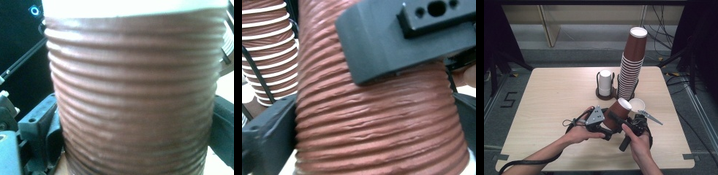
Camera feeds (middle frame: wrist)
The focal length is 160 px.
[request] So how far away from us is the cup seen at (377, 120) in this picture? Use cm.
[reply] Depth: 5.2 cm.
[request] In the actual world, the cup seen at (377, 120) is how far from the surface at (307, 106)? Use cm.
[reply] 3.2 cm
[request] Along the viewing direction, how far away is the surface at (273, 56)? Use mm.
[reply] About 217 mm from the camera.
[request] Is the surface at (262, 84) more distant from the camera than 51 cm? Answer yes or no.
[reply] no
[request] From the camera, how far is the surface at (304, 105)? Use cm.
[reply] Depth: 6.8 cm.
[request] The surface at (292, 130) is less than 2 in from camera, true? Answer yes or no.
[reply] no
